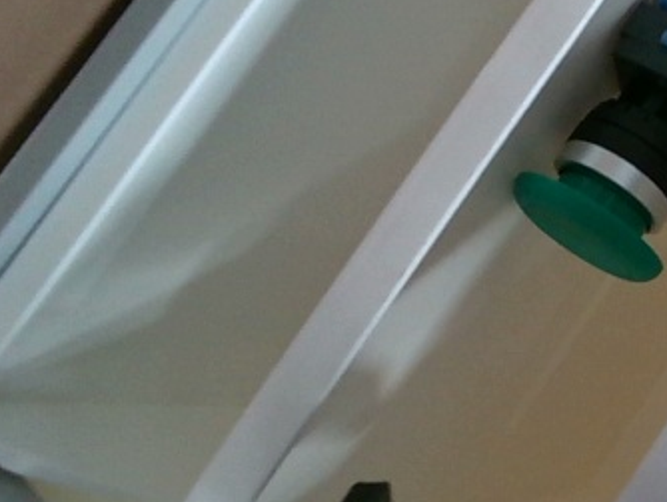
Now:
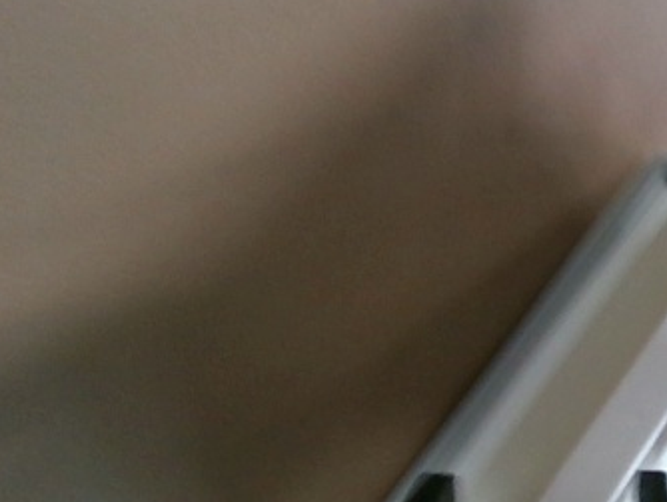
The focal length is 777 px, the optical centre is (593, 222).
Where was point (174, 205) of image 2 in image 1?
out of view
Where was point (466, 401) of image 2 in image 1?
out of view
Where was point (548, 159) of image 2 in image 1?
out of view
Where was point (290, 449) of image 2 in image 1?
out of view
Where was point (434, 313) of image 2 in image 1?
out of view
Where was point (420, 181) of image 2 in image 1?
out of view
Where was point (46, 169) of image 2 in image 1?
out of view
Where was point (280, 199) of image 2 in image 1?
out of view
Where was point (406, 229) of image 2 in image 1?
out of view
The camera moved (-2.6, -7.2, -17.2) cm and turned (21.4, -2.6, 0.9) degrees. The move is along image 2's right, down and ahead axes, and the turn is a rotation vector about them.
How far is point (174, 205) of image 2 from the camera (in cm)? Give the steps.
In image 1: out of view, so can't triangulate
Depth by eye ≈ 21.3 cm
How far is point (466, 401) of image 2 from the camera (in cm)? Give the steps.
In image 1: out of view, so can't triangulate
Depth by eye ≈ 35.2 cm
